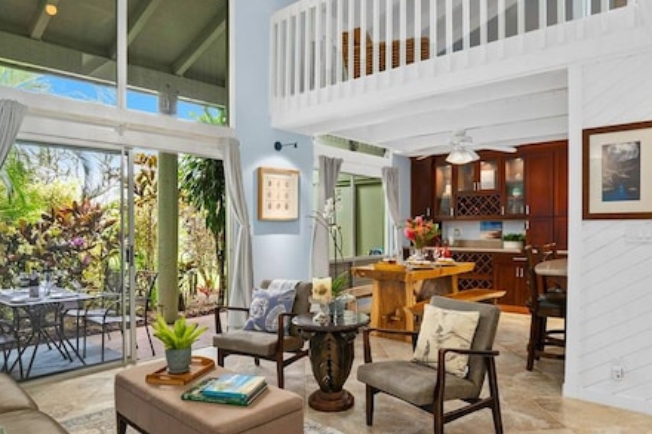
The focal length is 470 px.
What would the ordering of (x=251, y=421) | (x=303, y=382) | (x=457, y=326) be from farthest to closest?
(x=303, y=382) > (x=457, y=326) > (x=251, y=421)

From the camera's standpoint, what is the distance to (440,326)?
9.75 ft

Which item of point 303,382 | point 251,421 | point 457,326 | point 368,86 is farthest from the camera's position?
point 368,86

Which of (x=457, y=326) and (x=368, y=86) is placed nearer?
(x=457, y=326)

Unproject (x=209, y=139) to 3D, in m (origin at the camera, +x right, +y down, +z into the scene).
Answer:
(-1.27, -0.84, 5.23)

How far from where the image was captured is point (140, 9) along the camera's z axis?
4.80 m

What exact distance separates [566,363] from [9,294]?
4552mm

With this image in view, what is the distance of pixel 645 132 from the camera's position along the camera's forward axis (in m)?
3.18

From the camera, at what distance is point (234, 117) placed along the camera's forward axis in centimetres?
544

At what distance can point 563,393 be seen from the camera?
137 inches

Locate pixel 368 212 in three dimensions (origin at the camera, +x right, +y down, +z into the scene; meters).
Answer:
(0.73, -0.07, 7.90)

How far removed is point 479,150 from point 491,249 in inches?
63.2

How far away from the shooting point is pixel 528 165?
23.1 ft

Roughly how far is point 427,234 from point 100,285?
3613 mm

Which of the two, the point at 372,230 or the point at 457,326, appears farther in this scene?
the point at 372,230

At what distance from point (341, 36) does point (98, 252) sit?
3290mm

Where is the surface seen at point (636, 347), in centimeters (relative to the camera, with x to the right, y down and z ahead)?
(222, 93, 319)

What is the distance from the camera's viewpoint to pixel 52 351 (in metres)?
4.20

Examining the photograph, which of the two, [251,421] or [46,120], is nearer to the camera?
[251,421]

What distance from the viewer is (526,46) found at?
3.59 meters

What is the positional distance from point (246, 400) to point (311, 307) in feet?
5.90

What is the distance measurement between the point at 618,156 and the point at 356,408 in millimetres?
2624

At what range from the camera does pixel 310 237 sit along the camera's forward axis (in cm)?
630
